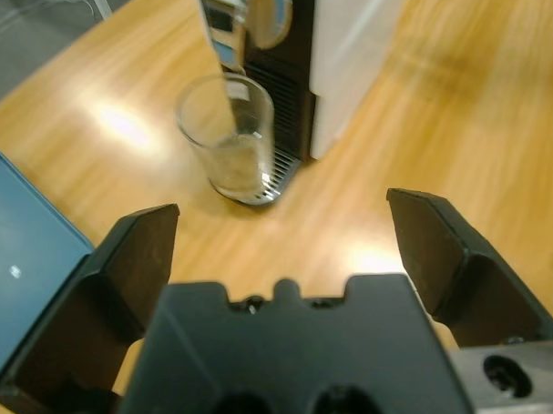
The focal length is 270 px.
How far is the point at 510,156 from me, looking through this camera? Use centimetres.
31.5 cm
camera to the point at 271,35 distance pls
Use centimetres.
17.9 cm
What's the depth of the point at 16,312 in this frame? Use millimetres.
248 mm
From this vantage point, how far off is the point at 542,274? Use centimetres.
25.3 cm
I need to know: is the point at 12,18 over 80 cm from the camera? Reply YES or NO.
YES
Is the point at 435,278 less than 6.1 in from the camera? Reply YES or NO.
YES
